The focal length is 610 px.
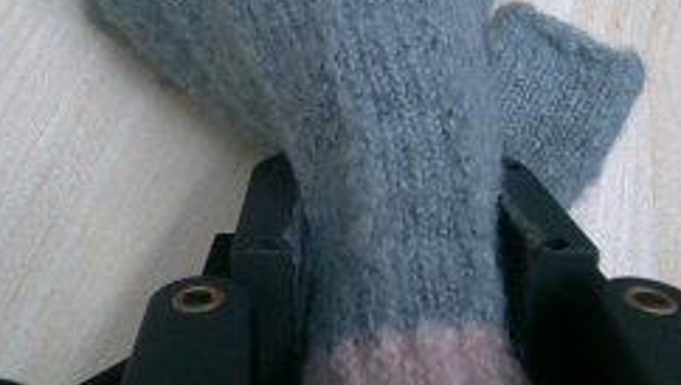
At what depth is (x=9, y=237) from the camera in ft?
0.351

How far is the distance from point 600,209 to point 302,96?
0.075 m

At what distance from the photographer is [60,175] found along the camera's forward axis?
11.2 cm

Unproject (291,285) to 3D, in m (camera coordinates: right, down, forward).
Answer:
(-0.006, 0.011, 0.075)

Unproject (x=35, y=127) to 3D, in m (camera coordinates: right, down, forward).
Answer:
(-0.057, -0.012, 0.113)

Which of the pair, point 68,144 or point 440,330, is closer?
point 440,330

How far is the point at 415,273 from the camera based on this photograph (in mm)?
77

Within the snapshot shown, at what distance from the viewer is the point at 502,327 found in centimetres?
7.8

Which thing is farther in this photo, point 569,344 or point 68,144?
point 68,144

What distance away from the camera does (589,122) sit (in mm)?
115

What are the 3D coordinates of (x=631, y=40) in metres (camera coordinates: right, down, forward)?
(0.070, -0.037, 0.146)

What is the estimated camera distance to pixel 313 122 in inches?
3.28

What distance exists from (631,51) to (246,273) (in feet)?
0.337

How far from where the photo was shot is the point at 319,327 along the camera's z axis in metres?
0.079

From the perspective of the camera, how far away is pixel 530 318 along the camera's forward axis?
0.078 metres

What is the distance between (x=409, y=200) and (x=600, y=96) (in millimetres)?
60

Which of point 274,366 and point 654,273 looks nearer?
point 274,366

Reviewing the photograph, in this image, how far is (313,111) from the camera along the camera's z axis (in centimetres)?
8.3

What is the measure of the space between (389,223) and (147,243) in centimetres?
5.3

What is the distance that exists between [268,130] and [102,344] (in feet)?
0.157

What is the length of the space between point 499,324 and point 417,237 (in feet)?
0.049
